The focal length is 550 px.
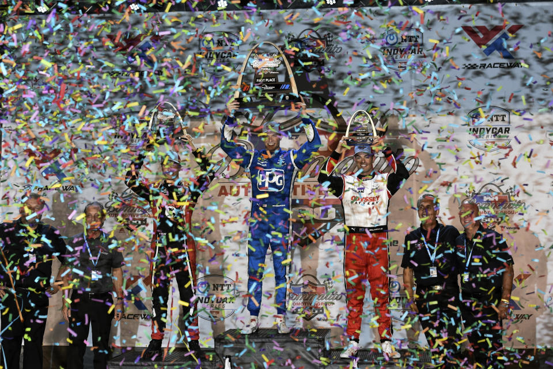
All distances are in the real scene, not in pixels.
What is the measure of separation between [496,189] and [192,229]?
10.3 feet

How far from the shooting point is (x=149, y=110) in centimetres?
592

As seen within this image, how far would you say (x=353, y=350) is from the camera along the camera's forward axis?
16.0 feet

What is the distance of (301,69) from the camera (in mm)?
5812

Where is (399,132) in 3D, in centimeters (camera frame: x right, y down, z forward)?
(127, -54, 570)

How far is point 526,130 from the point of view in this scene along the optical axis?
5.62 metres

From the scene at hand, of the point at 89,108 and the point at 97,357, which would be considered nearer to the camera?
the point at 97,357

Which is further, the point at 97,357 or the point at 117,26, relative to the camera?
the point at 117,26

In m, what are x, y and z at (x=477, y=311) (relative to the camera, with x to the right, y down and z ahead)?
(1.80, 1.13, 4.93)

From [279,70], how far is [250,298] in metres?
2.34

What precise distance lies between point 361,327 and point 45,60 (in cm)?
441

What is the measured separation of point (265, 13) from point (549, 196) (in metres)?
3.48

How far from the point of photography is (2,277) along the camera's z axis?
5426mm

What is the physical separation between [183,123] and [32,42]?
200 centimetres

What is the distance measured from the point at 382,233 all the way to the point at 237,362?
1.76 meters

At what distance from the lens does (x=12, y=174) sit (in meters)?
5.99

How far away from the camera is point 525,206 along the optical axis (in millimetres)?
5586

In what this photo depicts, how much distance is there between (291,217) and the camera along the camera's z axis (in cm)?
545

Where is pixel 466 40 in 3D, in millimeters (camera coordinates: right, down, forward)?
(1974, -1490, 5723)

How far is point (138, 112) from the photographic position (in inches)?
234
